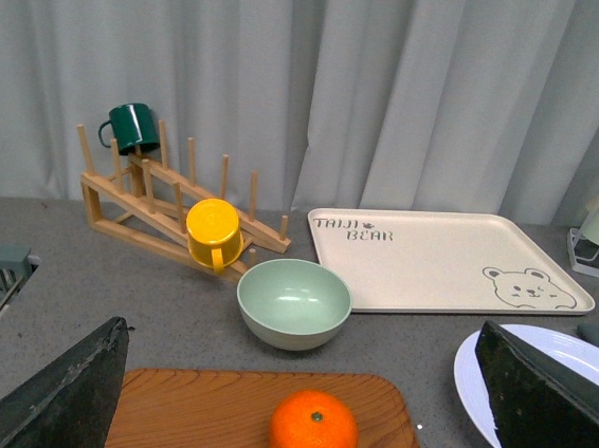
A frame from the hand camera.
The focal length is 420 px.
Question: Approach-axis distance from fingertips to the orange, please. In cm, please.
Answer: 12.8 centimeters.

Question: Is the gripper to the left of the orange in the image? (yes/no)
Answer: Yes.

